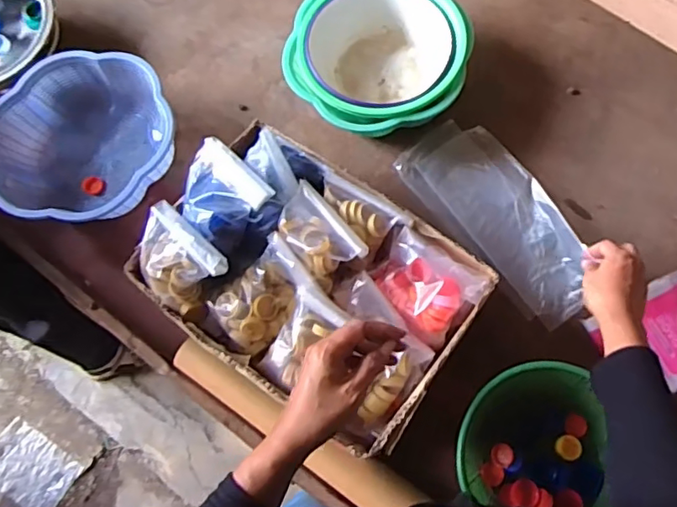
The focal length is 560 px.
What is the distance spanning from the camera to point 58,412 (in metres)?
1.50

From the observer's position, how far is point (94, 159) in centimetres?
88.5

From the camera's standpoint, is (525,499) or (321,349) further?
(525,499)

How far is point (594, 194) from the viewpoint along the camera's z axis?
29.87 inches

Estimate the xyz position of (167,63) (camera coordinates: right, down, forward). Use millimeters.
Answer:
(-269, -305, 919)

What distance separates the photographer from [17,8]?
96.2 centimetres

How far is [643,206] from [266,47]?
621 mm

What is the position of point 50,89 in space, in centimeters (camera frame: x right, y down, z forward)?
(-41.5, -24.1, 85.9)

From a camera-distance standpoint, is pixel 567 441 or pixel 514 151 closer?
pixel 567 441

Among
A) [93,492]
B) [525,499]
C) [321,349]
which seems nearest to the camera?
[321,349]

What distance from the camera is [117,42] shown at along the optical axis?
920mm

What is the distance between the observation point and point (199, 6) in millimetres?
940

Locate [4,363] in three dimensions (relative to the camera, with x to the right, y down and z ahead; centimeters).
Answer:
(-84.4, 27.7, 154.3)

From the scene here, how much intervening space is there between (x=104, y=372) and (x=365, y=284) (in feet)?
3.32

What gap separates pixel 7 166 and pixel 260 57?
39.4cm

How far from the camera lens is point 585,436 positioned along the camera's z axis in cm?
66.7

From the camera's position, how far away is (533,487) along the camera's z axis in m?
0.66

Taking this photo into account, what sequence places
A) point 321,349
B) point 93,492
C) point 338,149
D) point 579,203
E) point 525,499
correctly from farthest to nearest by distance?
point 93,492 > point 338,149 > point 579,203 > point 525,499 > point 321,349

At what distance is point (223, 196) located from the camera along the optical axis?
655 millimetres

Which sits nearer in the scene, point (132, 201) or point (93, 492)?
point (132, 201)

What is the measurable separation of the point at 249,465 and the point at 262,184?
0.31 m

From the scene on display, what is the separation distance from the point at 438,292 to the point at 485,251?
0.576 ft

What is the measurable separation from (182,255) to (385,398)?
27.7 centimetres
